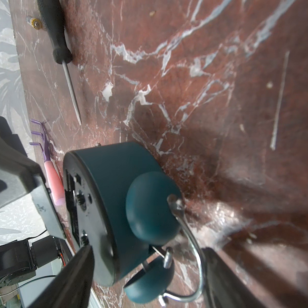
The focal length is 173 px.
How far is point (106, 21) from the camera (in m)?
0.146
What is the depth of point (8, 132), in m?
0.179
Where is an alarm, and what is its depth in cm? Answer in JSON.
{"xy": [117, 170], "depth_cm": 10.5}
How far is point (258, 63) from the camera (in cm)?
7.1
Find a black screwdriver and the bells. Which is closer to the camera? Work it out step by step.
Black screwdriver: pixel (60, 48), depth ≈ 20.3 cm
Bells: pixel (152, 208), depth ≈ 8.3 cm
Compare the depths: 8.3 < 20.3
Answer: bells
